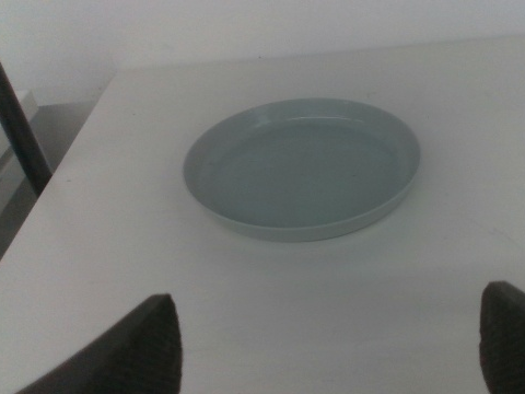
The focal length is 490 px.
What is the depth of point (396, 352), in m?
0.258
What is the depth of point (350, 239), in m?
0.334
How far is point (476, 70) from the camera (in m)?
0.547
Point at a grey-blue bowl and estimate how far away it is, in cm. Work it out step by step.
Location: (301, 165)
Endpoints: (184, 170), (417, 170)
Size in the image = 417 - 184 = 233 px
Actual size ~ 18.2 cm
Depth = focal length * actual size / size in the image = 490 * 18.2 / 233 = 38.3 cm
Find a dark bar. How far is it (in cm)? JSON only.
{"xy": [8, 104], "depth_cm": 38.0}
